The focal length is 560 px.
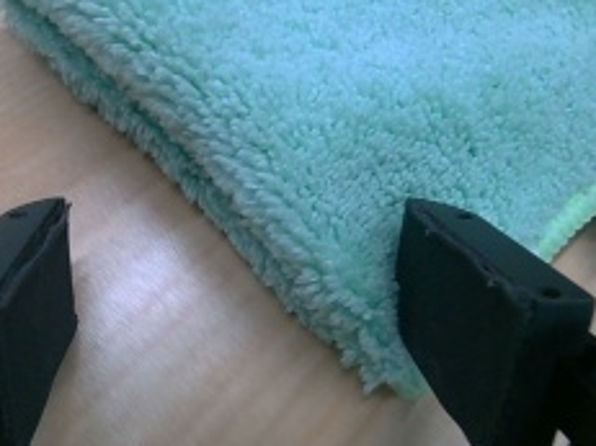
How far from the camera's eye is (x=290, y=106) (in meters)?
0.11

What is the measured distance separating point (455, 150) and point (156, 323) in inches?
2.53

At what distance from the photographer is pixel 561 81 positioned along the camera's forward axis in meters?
0.13

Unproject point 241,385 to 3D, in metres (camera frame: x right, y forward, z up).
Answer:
(-0.011, 0.104, -0.031)

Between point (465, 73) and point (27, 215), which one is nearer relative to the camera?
point (27, 215)

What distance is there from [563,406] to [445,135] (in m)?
0.05

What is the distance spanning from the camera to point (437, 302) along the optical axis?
0.286ft

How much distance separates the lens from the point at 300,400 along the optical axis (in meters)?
0.11

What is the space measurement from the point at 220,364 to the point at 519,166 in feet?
0.24

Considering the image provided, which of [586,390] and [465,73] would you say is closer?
[586,390]

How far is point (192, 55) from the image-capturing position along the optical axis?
0.362ft

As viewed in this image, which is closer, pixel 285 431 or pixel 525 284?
pixel 525 284

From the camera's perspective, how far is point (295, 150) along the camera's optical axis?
0.11m

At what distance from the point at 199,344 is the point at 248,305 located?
0.01 metres

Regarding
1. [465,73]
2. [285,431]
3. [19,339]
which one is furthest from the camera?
[465,73]

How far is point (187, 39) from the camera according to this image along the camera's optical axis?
111mm

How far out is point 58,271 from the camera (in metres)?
0.08

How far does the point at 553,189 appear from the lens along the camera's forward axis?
0.13 metres

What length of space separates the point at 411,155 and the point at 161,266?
0.170ft

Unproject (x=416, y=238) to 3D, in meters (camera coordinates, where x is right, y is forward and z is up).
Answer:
(0.018, 0.092, -0.003)

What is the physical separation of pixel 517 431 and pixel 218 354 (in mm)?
53

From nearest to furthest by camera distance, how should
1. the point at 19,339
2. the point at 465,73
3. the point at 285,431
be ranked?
1. the point at 19,339
2. the point at 285,431
3. the point at 465,73

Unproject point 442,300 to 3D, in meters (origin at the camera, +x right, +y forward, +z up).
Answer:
(0.020, 0.086, -0.011)
